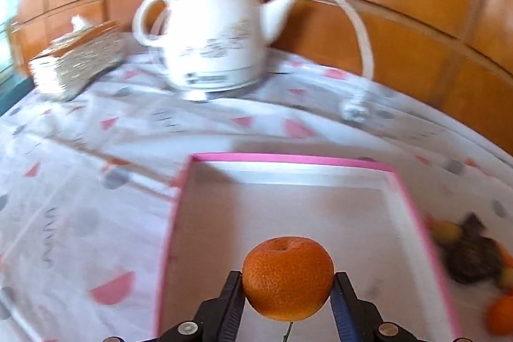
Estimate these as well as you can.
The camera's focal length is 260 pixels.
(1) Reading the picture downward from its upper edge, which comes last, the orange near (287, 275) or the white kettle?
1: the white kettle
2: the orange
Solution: 2
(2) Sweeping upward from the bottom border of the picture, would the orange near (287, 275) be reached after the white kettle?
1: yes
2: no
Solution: 2
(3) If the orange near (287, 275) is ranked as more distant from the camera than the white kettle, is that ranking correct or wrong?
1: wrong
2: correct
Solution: 1
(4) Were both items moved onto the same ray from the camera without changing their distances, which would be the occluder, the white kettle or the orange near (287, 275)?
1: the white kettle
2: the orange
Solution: 2
